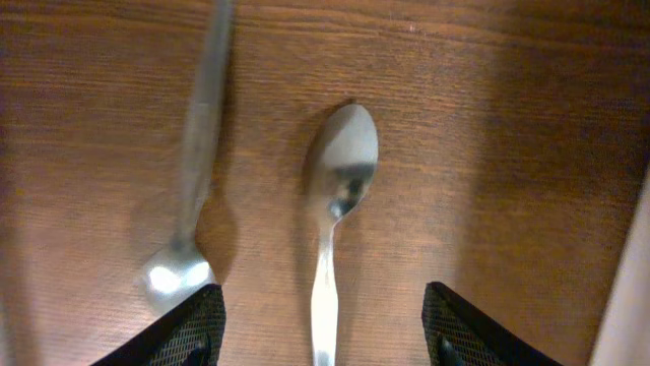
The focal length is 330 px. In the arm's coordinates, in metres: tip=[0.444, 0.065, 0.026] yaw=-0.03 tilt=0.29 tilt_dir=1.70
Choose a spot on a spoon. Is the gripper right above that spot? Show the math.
Spoon: at (343, 153)
Going straight down, the gripper lands at: (328, 249)
Offset right in the picture: about 0.005 m
Offset up in the picture: about 0.040 m
Picture right, in the arm's axes = (cos(yaw), sin(yaw)) = (cos(-0.03), sin(-0.03)) = (1.000, -0.030)
Picture up, in the arm's axes = (-sin(yaw), cos(yaw)) = (0.030, 1.000)
Move = offset right * picture right + offset up * picture up = 0.005 * (1.000, -0.030) + 0.040 * (0.030, 1.000) = (0.006, 0.040) m
Target = tip + move = (0.444, 0.065) + (0.006, 0.040) = (0.450, 0.105) m
Distance to move = sqrt(0.006^2 + 0.040^2) = 0.040 m
Lined up (within 0.02 m)? 0.040 >= 0.02, so no
